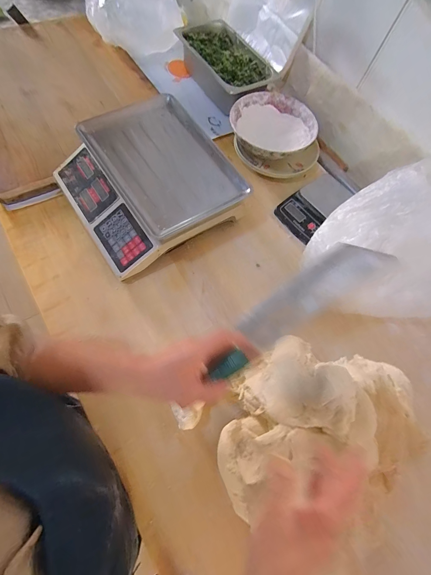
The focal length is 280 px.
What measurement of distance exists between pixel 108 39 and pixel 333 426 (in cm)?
110.1

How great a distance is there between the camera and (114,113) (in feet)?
1.960

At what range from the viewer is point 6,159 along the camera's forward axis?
0.653 meters

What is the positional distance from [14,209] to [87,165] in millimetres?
195

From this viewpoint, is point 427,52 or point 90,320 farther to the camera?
point 427,52

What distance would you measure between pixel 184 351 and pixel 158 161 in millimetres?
448

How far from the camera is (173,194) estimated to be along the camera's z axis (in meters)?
0.580

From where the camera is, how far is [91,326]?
527 millimetres

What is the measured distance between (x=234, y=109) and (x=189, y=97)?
213 millimetres

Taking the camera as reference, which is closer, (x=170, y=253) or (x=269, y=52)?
(x=170, y=253)

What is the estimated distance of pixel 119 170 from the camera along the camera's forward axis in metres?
0.594

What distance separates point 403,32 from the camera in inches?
24.08

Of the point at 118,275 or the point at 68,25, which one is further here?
the point at 68,25

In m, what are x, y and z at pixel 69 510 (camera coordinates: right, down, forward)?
(-0.114, 0.174, 0.206)

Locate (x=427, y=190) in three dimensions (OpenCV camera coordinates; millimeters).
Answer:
(333, -153, 487)

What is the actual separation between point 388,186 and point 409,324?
0.288 metres

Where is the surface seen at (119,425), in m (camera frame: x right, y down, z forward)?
(-0.166, 0.238, 0.466)

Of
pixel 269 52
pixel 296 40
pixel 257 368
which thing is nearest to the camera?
pixel 257 368

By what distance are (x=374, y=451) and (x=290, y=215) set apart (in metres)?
0.494

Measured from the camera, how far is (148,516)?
419 mm

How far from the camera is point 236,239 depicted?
645 mm

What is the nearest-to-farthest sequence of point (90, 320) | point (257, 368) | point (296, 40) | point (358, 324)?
point (257, 368) < point (90, 320) < point (358, 324) < point (296, 40)

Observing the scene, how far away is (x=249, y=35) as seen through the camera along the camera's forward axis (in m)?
0.896
